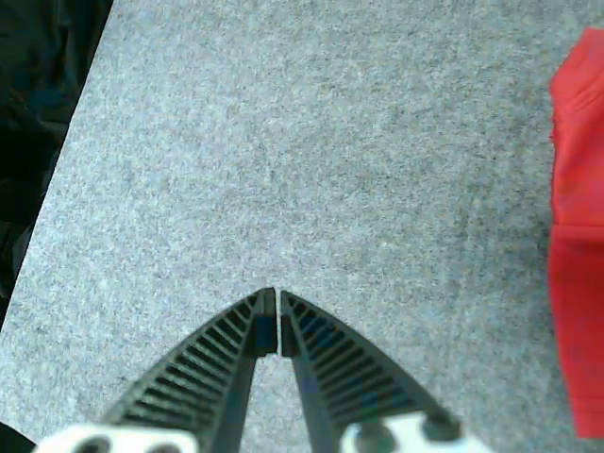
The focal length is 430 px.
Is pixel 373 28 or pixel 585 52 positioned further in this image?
pixel 373 28

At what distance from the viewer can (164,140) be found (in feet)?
1.176

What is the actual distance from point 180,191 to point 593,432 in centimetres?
29.6

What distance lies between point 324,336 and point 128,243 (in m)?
0.281

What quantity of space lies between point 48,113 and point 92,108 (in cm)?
19.7

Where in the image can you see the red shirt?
(578, 236)

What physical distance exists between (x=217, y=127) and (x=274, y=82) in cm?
5.7

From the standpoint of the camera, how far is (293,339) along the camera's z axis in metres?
0.115

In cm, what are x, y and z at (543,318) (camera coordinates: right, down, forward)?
(12.6, 4.7, 22.1)

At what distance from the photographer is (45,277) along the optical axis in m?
0.379

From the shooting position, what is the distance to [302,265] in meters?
0.282

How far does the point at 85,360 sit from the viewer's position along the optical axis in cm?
33.9

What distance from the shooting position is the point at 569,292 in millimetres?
194

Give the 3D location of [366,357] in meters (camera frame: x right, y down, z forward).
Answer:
(0.015, 0.030, 0.099)

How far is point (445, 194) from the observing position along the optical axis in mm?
255

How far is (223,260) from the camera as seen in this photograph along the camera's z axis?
30.9 centimetres

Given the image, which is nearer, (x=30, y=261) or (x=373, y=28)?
(x=373, y=28)

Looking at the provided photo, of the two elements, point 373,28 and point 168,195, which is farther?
point 168,195
